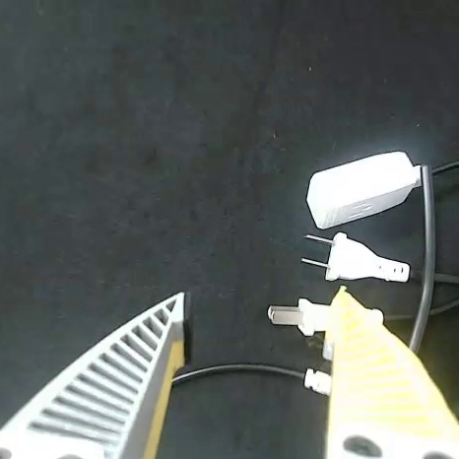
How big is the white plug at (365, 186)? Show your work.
Real size ≈ 5.6 cm
Opposite edges: (309, 204), (420, 170)
Size in pixels = sqrt((420 - 309)^2 + (204 - 170)^2) = 116 px
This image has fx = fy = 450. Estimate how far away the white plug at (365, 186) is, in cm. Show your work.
Distance from the camera = focal length * real size / size in pixels = 450 * 5.6 / 116 = 21.7 cm
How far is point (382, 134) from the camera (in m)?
0.253
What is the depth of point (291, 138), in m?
0.258
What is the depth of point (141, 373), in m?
0.096
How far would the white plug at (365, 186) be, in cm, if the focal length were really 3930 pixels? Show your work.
Distance from the camera = focal length * real size / size in pixels = 3930 * 5.6 / 116 = 189.7 cm
